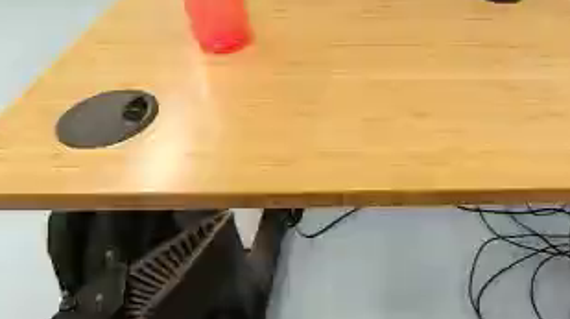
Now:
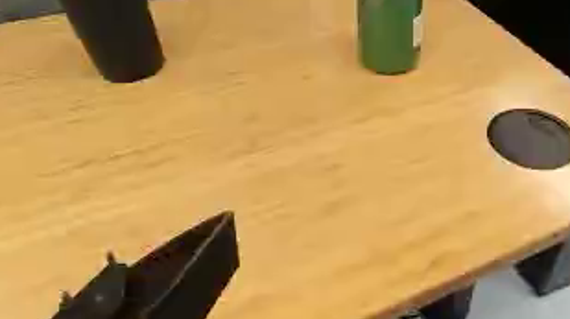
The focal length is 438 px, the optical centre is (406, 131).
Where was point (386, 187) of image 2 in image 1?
out of view
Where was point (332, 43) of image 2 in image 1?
out of view
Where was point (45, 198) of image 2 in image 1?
[476, 58]
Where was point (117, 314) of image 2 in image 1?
on the gripper
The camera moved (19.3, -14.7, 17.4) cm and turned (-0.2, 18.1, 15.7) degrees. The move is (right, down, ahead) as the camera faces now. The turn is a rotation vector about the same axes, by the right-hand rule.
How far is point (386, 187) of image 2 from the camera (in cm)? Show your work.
In image 1: out of view, so can't triangulate
Estimated depth ≈ 39.0 cm
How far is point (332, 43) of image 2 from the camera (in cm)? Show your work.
In image 1: out of view, so can't triangulate
Estimated depth ≈ 58.7 cm
